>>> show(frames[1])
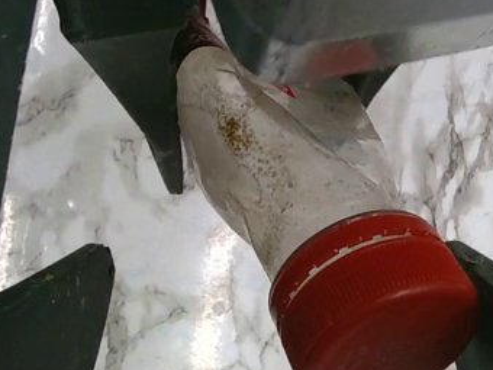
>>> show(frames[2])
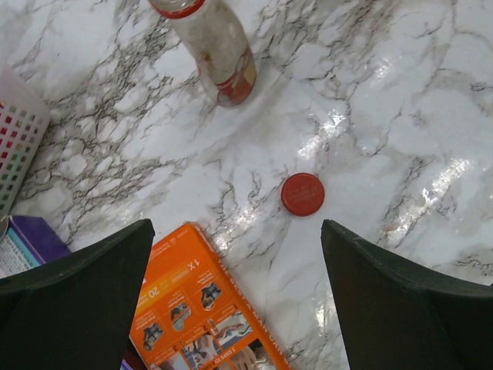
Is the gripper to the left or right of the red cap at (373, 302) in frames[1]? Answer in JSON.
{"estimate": "left"}
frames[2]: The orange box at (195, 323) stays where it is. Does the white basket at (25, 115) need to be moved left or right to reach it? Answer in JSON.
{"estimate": "right"}
